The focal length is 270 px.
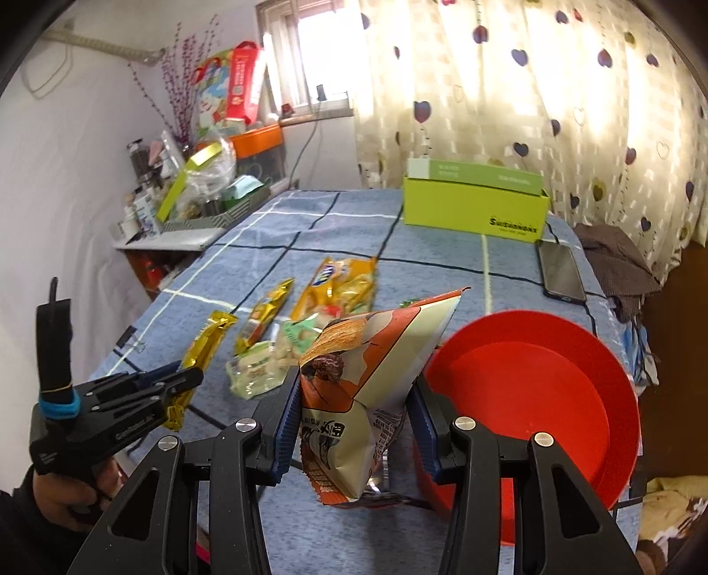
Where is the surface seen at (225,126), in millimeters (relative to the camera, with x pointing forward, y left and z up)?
(631, 385, 525)

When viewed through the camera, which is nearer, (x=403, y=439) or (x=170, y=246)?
(x=403, y=439)

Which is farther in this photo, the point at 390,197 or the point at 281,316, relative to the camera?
the point at 390,197

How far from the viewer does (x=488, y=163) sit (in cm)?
64.2

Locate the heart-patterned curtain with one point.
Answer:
[530,89]

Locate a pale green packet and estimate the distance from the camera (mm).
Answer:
(256, 371), 262 mm

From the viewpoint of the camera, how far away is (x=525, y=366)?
9.36 inches

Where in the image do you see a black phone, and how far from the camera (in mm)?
(561, 272), 337 mm

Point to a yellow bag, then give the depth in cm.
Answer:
(340, 287), 31.4 cm

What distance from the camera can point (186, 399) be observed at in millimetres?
202

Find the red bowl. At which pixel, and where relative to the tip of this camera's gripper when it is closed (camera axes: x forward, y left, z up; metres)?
[553, 384], offset (0.085, -0.204, -0.049)

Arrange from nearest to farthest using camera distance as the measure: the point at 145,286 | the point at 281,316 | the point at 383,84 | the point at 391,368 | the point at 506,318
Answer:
the point at 391,368, the point at 506,318, the point at 281,316, the point at 383,84, the point at 145,286

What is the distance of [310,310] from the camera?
0.31 meters

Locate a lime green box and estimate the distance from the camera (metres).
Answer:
(474, 208), 0.427 metres

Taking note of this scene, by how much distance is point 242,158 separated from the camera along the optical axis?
71.1 centimetres

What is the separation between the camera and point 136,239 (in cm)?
75.2

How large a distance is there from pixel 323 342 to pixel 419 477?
0.15 m

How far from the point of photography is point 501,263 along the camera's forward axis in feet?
1.24

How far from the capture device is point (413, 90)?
54.6 centimetres

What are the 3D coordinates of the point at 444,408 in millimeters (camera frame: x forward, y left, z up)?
(84, -31, -36)

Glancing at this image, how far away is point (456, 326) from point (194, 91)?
119.2 centimetres

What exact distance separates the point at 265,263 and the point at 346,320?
1.186 feet

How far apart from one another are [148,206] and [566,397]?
41.10 inches
